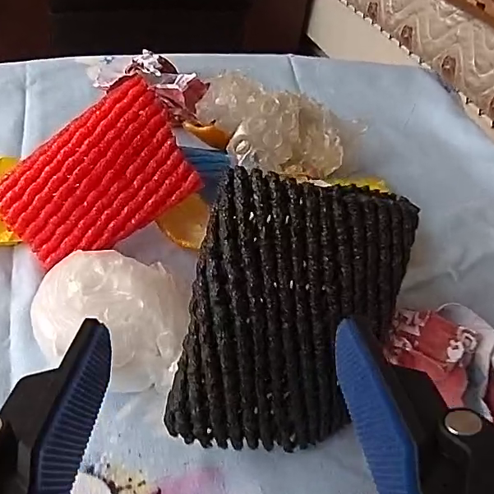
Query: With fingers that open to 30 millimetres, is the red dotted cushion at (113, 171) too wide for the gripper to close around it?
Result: yes
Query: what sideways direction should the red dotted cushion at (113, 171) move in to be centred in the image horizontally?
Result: right
